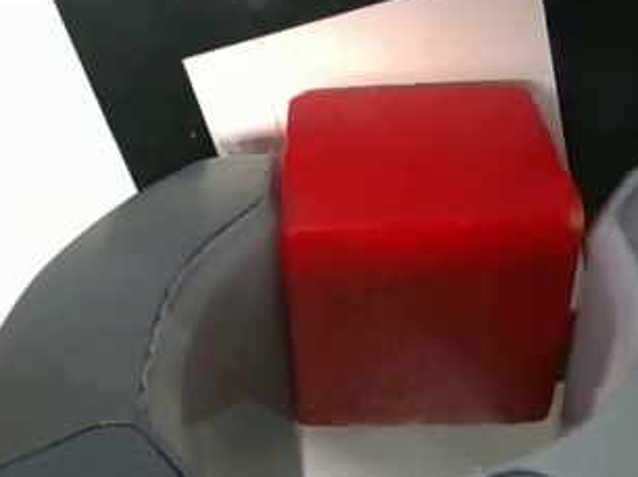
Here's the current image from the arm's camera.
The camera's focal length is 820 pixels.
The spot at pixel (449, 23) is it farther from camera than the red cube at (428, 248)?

yep

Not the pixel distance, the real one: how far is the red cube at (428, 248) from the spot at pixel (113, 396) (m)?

0.047 metres

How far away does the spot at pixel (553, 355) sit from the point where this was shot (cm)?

11.7 centimetres

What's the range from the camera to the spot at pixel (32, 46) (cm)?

14.3 centimetres

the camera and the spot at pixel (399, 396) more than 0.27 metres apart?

nope

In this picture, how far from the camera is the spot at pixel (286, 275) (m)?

0.112 metres

